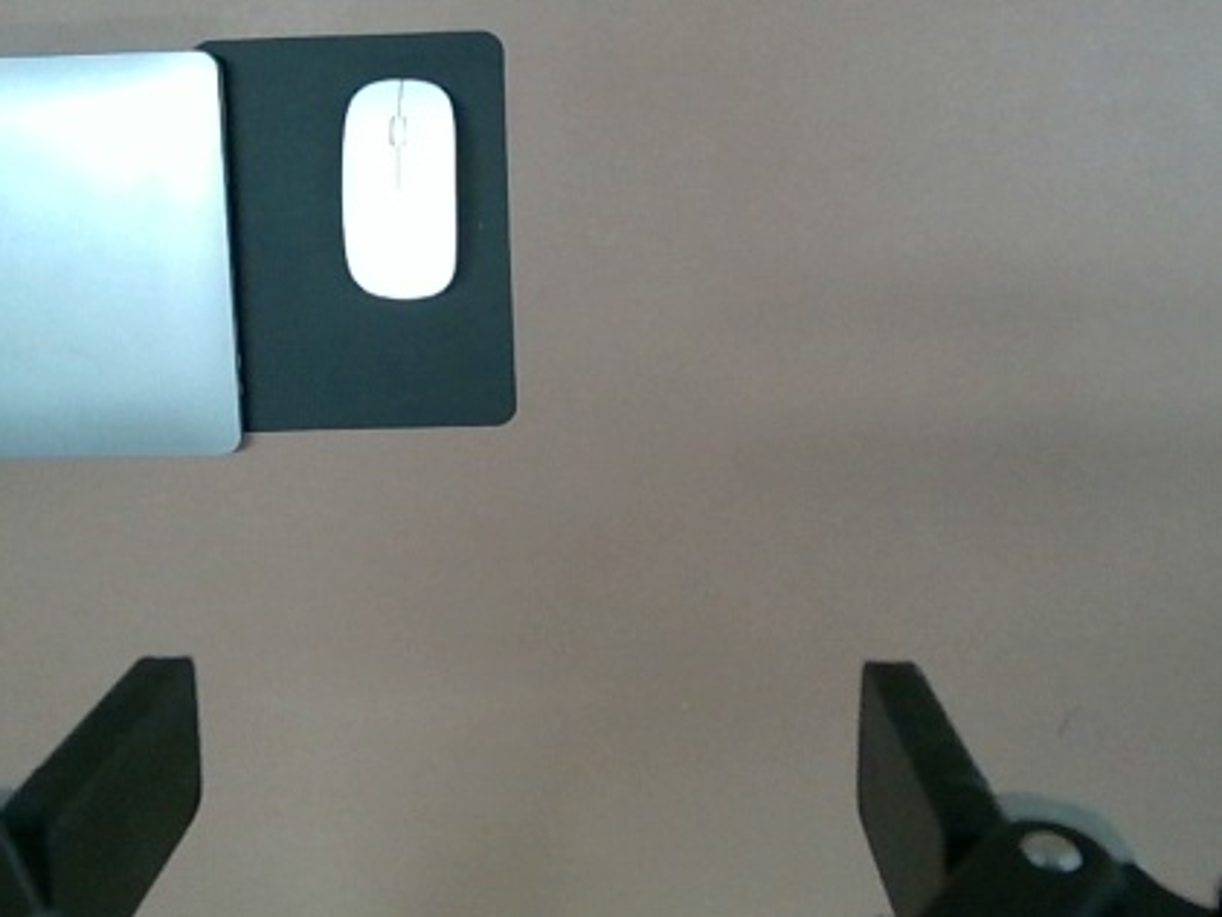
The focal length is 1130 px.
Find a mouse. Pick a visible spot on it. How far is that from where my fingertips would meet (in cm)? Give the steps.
Where the fingertips would meet: at (527, 719), depth ≈ 16.4 cm
Mouse: at (399, 120), depth ≈ 57.5 cm
Ahead = object depth − fingertip depth = 57.5 − 16.4 = 41.1 cm
Right of the fingertips ≈ -9.1 cm
Down from the fingertips ≈ -15.1 cm
Straight-line distance = √(ahead² + right² + down²) = √(41.1² + (-9.1)² + (-15.1)²) = 44.7 cm
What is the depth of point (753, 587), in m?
0.61
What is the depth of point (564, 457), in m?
0.61
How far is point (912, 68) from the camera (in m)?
0.58
